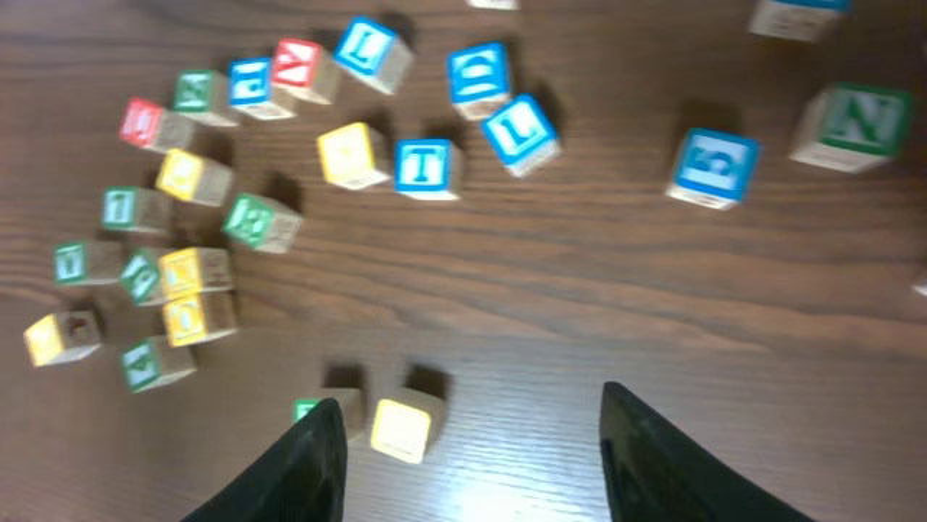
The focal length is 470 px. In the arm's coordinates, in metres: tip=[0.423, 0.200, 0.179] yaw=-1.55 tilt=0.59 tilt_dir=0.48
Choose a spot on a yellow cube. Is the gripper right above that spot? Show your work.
Yellow cube: pixel (63, 338)
Spot straight below the gripper: (551, 347)
Gap right in the picture ≈ -0.356 m
Gap up in the picture ≈ -0.004 m
Picture right, in the arm's axes = (cos(yaw), sin(yaw)) = (cos(-1.55), sin(-1.55)) = (0.021, -1.000)
Picture up, in the arm's axes = (-sin(yaw), cos(yaw)) = (1.000, 0.021)
Move = gap right × picture right + gap up × picture up = -0.356 × (0.021, -1.000) + (-0.004) × (1.000, 0.021) = (-0.011, 0.356) m
New position = tip + move = (0.423, 0.200) + (-0.011, 0.356) = (0.412, 0.556) m
Length of the move = √((-0.011)² + 0.356²) = 0.356 m
Lined up (within 0.02 m)? 0.356 ≥ 0.02, so no
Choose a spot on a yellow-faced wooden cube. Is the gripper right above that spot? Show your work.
Yellow-faced wooden cube: pixel (194, 267)
Spot straight below the gripper: (551, 347)
Gap right in the picture ≈ -0.230 m
Gap up in the picture ≈ 0.048 m
Picture right, in the arm's axes = (cos(yaw), sin(yaw)) = (cos(-1.55), sin(-1.55)) = (0.021, -1.000)
Picture up, in the arm's axes = (-sin(yaw), cos(yaw)) = (1.000, 0.021)
Move = gap right × picture right + gap up × picture up = -0.230 × (0.021, -1.000) + 0.048 × (1.000, 0.021) = (0.043, 0.231) m
New position = tip + move = (0.423, 0.200) + (0.043, 0.231) = (0.466, 0.431) m
Length of the move = √(0.043² + 0.231²) = 0.235 m
Lined up (within 0.02 m)? 0.235 ≥ 0.02, so no
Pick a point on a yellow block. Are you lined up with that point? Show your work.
Yellow block: pixel (400, 422)
Spot straight below the gripper: (551, 347)
Gap right in the picture ≈ -0.082 m
Gap up in the picture ≈ -0.042 m
Picture right, in the arm's axes = (cos(yaw), sin(yaw)) = (cos(-1.55), sin(-1.55)) = (0.021, -1.000)
Picture up, in the arm's axes = (-sin(yaw), cos(yaw)) = (1.000, 0.021)
Move = gap right × picture right + gap up × picture up = -0.082 × (0.021, -1.000) + (-0.042) × (1.000, 0.021) = (-0.044, 0.081) m
New position = tip + move = (0.423, 0.200) + (-0.044, 0.081) = (0.379, 0.281) m
Length of the move = √((-0.044)² + 0.081²) = 0.092 m
Lined up (within 0.02 m)? 0.092 ≥ 0.02, so no
